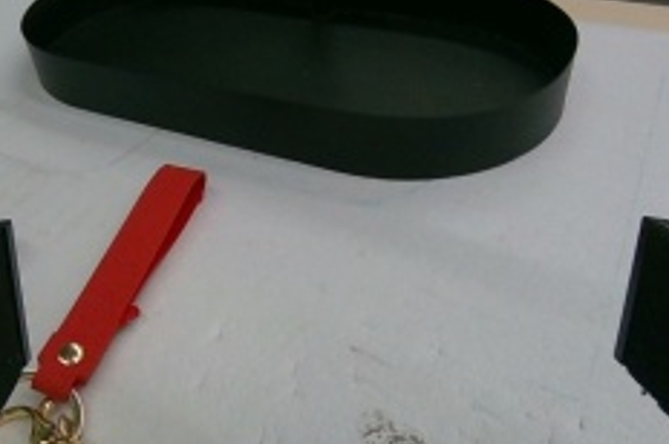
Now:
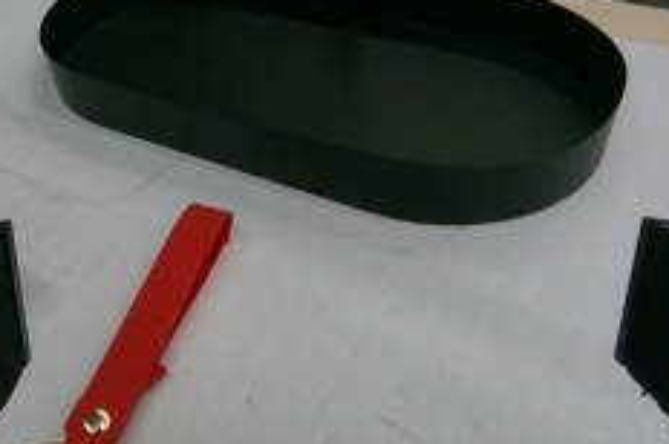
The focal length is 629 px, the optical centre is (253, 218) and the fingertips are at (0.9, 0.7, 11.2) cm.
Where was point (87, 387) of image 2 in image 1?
[61, 324]
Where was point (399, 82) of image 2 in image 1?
[368, 62]
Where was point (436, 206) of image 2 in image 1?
[402, 161]
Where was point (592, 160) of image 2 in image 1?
[550, 118]
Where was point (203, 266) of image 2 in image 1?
[176, 220]
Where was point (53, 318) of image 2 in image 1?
[30, 272]
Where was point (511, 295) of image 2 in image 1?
[474, 237]
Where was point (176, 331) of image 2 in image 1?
[149, 277]
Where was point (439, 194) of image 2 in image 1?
[405, 150]
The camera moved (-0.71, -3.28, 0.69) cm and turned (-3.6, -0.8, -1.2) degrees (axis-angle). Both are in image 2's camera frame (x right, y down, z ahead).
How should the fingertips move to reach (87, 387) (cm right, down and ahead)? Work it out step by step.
In image 1: (61, 324)
Lens distortion: small
Without the rotation = (61, 324) rotated by (3.6, 0.8, 1.2) degrees = (70, 279)
Disparity in y = 279 − 387 = -108 px
Pixels from centre = 279 − 218 = 61 px
Depth = (focal length × move down − pixels from centre × move ahead) ÷ disparity = (629 × (-3.28) − 61 × 0.69) ÷ (-108) = (-2063.12 − 42.09) ÷ (-108) = -2105.21 ÷ (-108) = 19.5 cm
Right of the camera = (x − centre x) × depth ÷ focal length = (87 − 253) × 19.5 ÷ 629 = -5.1 cm
Down from the camera = (y − centre y) × depth ÷ focal length = (387 − 218) × 19.5 ÷ 629 = 5.2 cm
Offset = (right, down, depth) − fingertips = (-5.1, 5.2, 19.5) − (0.9, 0.7, 11.2) = (-6.0, 4.5, 8.3) cm
Would closing now pinch that exact spot? no
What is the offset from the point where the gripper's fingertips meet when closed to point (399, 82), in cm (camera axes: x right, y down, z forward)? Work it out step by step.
In image 1: (368, 62)
Lens distortion: small
Without the rotation = (368, 62) rotated by (3.6, 0.8, 1.2) degrees = (383, 21)
Disparity in y = 21 − 82 = -61 px
Pixels from centre = 21 − 218 = -197 px
Depth = (focal length × move down − pixels from centre × move ahead) ÷ disparity = (629 × (-3.28) − (-197) × 0.69) ÷ (-61) = (-2063.12 − (-135.93)) ÷ (-61) = -1927.19 ÷ (-61) = 31.6 cm
Right of the camera = (x − centre x) × depth ÷ focal length = (399 − 253) × 31.6 ÷ 629 = 7.3 cm
Down from the camera = (y − centre y) × depth ÷ focal length = (82 − 218) × 31.6 ÷ 629 = -6.8 cm
Offset = (right, down, depth) − fingertips = (7.3, -6.8, 31.6) − (0.9, 0.7, 11.2) = (6.4, -7.5, 20.4) cm
Would closing now pinch that exact spot? no
